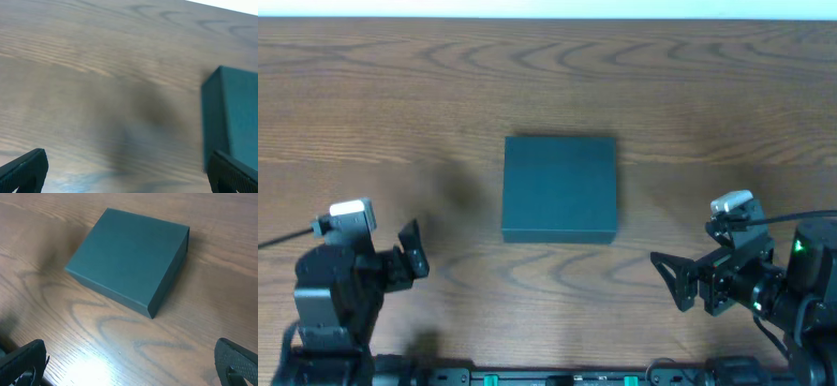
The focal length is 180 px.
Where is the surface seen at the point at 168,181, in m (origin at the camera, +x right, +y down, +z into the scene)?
(0.066, 0.144, 0.292)

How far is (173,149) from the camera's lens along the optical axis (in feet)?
1.048

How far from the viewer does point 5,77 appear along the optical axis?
344 millimetres

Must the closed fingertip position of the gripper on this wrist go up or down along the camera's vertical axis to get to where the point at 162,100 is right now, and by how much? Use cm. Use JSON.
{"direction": "up", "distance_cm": 2.5}

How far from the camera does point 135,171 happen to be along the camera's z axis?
0.960ft

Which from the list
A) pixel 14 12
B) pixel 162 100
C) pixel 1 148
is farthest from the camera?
pixel 14 12

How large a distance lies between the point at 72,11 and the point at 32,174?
477 mm

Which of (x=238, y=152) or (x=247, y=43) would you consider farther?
(x=247, y=43)

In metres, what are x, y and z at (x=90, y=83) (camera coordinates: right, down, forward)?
(-0.080, -0.026, 0.361)

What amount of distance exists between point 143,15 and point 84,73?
0.836 ft

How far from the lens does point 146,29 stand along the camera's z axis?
1.520ft

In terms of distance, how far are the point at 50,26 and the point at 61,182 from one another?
35.7 cm

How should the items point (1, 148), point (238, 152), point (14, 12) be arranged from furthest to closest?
point (14, 12)
point (1, 148)
point (238, 152)

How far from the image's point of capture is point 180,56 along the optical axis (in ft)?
1.414

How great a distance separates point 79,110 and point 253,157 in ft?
0.945

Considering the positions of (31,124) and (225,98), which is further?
(31,124)

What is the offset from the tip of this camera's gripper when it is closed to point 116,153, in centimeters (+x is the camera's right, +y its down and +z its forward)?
(-1.9, 6.6, 20.7)

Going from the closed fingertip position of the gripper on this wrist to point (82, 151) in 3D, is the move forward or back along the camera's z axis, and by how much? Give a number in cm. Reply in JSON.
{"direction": "forward", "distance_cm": 20.2}

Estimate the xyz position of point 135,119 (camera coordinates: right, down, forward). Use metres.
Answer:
(0.012, 0.044, 0.337)

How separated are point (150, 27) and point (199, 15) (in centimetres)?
17.4

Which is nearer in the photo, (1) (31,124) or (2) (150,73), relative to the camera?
(1) (31,124)

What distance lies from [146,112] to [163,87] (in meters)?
0.075

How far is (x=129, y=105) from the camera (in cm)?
34.9

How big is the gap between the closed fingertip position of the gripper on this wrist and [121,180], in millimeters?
215

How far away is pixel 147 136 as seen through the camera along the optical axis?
1.065 feet

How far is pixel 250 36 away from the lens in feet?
1.660

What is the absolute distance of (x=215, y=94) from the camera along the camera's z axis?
0.318m
